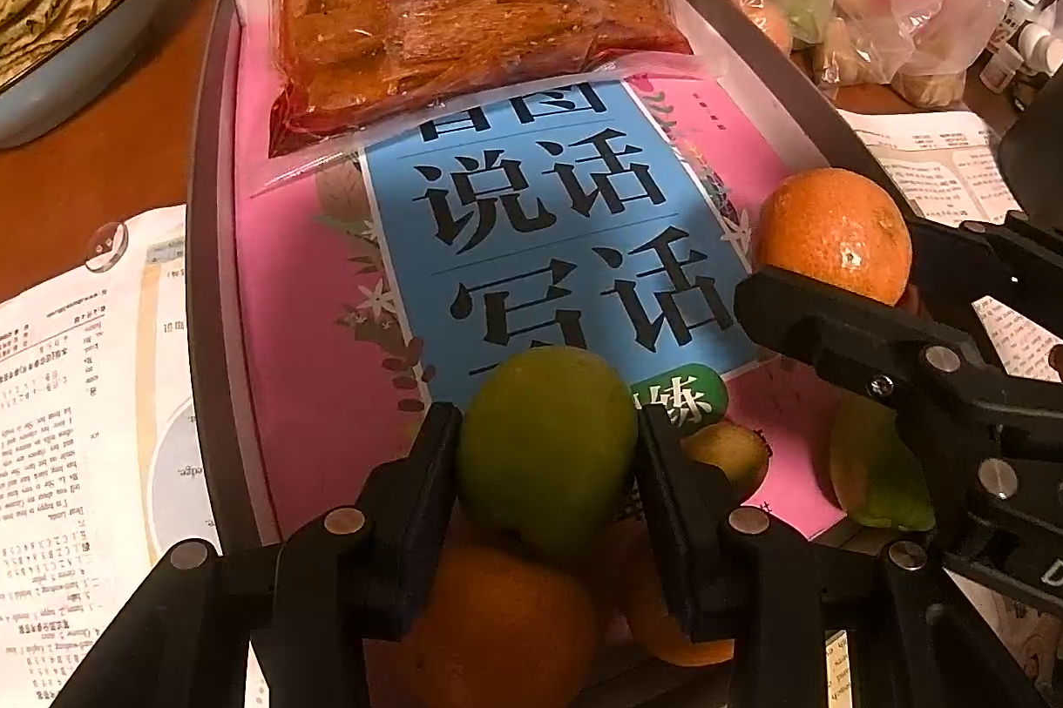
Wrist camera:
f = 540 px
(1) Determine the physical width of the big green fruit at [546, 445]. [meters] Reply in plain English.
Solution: 0.035m, roughly.
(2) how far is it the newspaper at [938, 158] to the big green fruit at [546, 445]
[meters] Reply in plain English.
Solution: My estimate is 0.307m.
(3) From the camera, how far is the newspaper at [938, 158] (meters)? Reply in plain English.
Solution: 0.261m, roughly.
